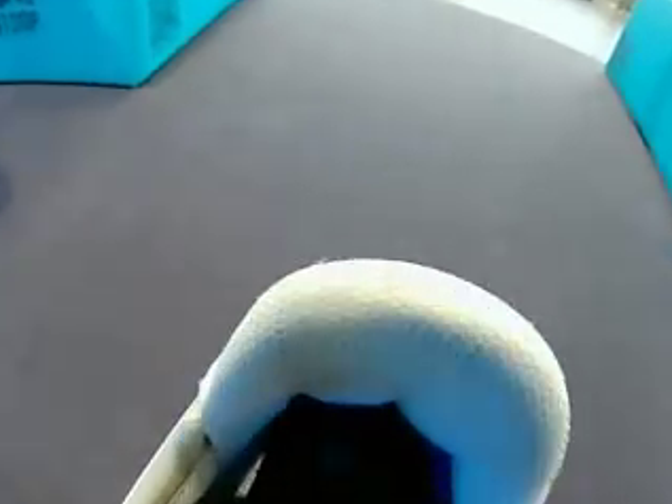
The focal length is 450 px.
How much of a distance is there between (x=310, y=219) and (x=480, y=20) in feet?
1.28

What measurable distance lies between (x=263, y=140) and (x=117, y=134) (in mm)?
88

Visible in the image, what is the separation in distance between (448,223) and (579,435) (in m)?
0.12

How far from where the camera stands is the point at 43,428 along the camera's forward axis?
0.13 metres

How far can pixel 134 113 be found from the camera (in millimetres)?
251

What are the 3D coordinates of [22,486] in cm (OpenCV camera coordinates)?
(-11.5, 8.1, 11.6)

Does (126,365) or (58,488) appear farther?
(126,365)

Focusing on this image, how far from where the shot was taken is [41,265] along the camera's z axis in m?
0.17

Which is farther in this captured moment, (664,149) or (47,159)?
(664,149)

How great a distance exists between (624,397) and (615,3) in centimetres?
710.4

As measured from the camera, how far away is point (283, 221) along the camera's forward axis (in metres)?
0.21

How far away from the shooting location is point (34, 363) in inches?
5.78

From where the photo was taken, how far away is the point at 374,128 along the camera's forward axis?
26.6cm

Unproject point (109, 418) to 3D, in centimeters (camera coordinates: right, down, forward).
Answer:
(-8.3, 5.9, 13.9)

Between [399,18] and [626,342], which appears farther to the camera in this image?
[399,18]

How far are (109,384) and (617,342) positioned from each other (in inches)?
9.37

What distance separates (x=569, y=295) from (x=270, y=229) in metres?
0.15

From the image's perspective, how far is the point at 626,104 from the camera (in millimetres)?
388

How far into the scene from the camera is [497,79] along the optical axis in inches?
13.62

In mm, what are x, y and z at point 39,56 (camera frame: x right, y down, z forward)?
(-210, -153, 251)

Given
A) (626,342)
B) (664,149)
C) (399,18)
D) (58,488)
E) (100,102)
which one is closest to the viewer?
(58,488)

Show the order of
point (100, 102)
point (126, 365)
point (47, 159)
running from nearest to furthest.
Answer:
point (126, 365), point (47, 159), point (100, 102)

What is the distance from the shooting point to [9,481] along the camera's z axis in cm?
11.5
